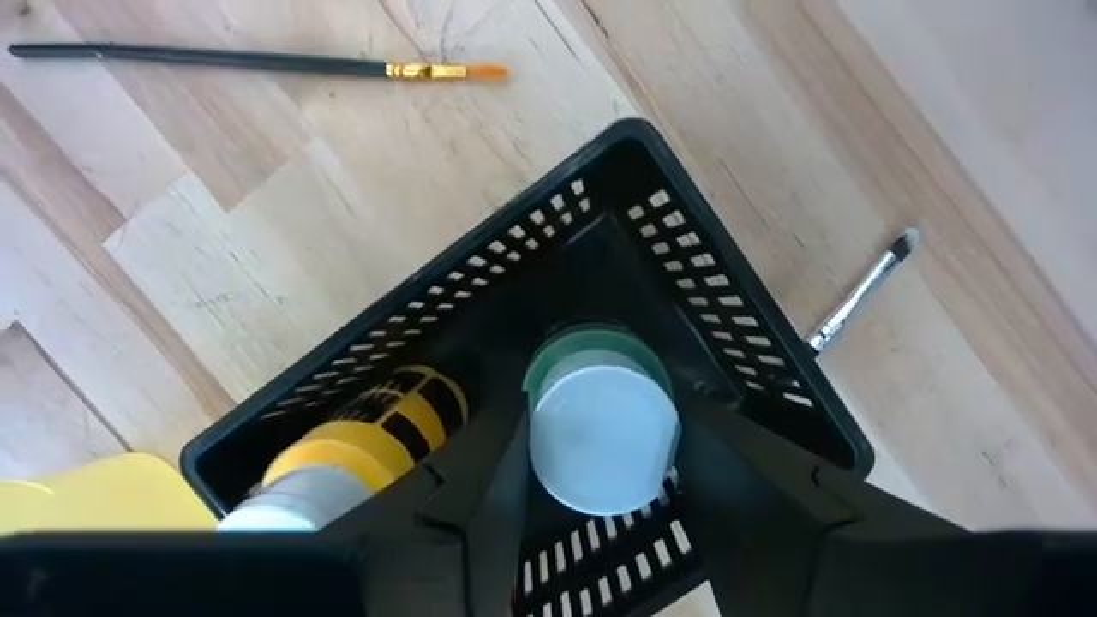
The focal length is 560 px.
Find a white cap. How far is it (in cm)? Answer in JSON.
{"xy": [604, 422], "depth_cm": 9.5}
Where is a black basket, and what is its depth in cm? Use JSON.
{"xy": [607, 247], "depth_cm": 19.0}
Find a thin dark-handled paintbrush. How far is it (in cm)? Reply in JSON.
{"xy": [299, 62], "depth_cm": 18.6}
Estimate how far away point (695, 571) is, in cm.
15.1
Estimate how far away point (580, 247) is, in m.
0.190
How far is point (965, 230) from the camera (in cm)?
18.8
